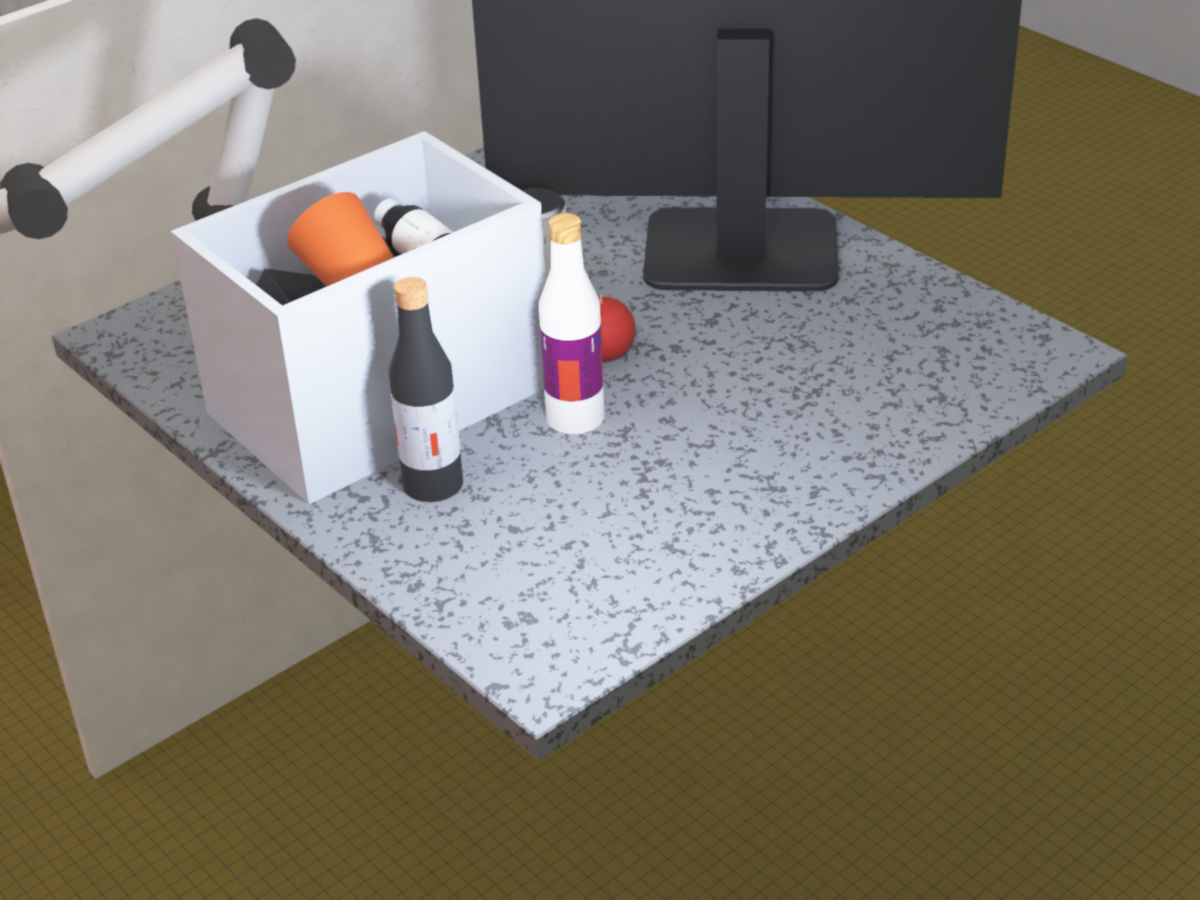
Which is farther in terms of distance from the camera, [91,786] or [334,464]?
[91,786]

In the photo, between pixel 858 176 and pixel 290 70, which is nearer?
pixel 290 70

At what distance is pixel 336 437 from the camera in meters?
1.85

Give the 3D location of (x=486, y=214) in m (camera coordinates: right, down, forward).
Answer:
(-0.116, -0.240, 1.955)

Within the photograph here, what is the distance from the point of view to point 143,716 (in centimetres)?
281.3

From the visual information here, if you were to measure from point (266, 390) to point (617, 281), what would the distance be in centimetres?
49.5

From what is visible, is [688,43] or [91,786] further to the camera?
[91,786]

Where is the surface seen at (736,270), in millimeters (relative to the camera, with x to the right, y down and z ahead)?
(154, -202, 2164)

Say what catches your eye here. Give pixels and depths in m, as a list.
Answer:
- cup (337,239): 1.844 m

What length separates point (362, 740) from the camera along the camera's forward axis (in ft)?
9.34

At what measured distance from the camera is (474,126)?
2731 millimetres

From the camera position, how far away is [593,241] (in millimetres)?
2244

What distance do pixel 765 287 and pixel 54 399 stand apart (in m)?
0.94

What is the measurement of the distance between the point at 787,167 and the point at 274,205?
1.911 feet

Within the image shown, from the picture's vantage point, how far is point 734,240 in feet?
7.12

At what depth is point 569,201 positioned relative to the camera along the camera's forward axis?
231.9 centimetres

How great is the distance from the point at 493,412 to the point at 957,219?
7.229 feet

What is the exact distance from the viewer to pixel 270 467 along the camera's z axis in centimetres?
191.7
